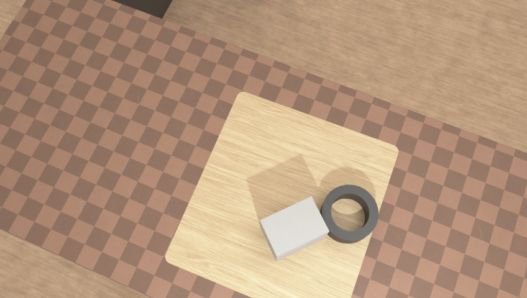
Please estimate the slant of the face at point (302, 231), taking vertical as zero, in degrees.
90°
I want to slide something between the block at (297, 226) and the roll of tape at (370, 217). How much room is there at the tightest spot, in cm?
0.8cm
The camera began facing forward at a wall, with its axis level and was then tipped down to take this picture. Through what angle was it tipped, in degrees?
72°
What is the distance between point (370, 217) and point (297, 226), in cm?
16.1cm
